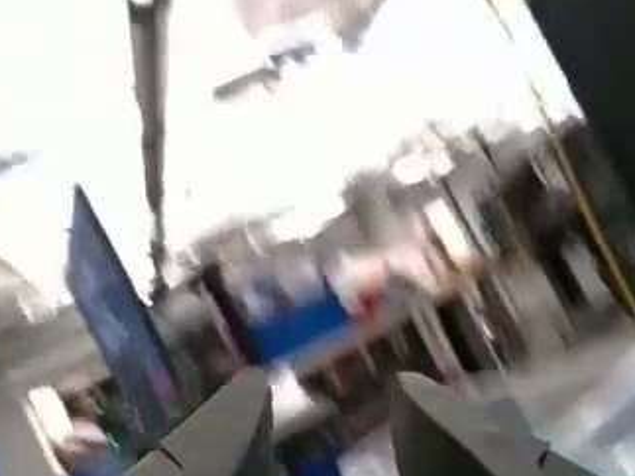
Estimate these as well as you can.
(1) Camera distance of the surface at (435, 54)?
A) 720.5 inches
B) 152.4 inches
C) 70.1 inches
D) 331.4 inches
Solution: B
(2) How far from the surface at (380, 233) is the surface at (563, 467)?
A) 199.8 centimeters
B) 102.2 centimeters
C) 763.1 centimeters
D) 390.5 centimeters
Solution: D
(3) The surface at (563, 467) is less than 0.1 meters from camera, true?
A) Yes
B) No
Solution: A
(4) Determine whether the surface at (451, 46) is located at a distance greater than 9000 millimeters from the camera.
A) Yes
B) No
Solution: B
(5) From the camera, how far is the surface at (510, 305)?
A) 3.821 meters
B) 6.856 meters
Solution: A
